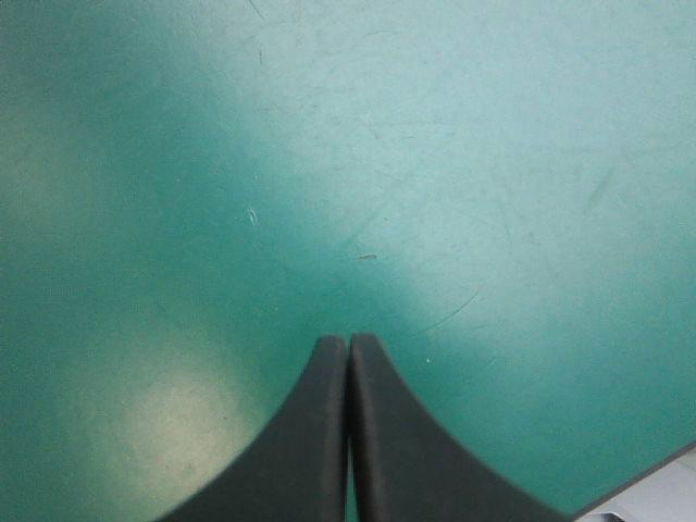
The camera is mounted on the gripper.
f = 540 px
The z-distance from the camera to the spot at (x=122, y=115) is 9.5 inches.
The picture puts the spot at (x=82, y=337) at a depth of 9.3 inches.
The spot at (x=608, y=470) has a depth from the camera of 8.5 inches.
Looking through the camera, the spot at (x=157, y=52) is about 9.5 inches away.
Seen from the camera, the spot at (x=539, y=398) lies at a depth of 8.6 inches.
